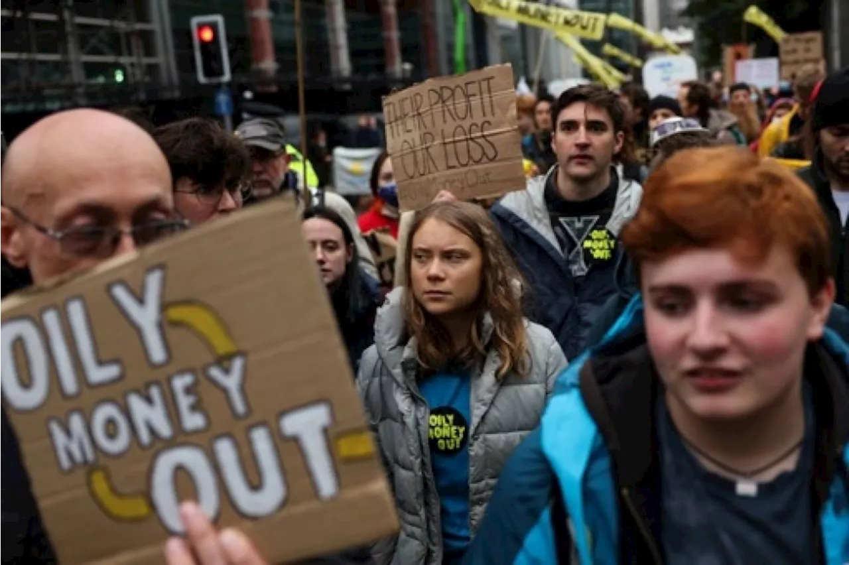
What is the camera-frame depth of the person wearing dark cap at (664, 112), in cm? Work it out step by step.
Edge pixels: (653, 97), (653, 129)
Actual size across the line of sight ~ 24.5 cm
Size in the image = 129 - 97 = 32 px
Focal length ~ 1080 px
Depth = focal length * actual size / size in the image = 1080 * 24.5 / 32 = 826.9 cm
